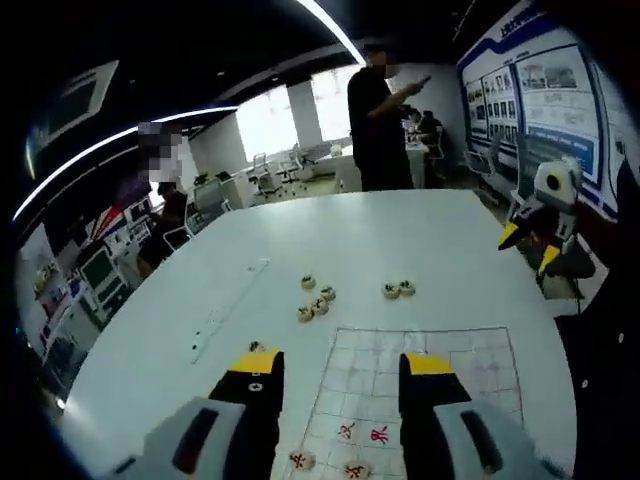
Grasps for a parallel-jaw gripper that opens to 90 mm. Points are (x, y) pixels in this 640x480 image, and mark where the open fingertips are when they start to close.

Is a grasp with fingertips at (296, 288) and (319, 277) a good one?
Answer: Yes

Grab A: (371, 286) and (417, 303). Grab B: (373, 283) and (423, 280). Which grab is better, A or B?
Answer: A

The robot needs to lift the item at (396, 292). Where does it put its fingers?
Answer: [[397, 281], [401, 302]]

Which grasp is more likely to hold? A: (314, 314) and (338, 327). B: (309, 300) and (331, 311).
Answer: B

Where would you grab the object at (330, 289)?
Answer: [[309, 300], [330, 312]]

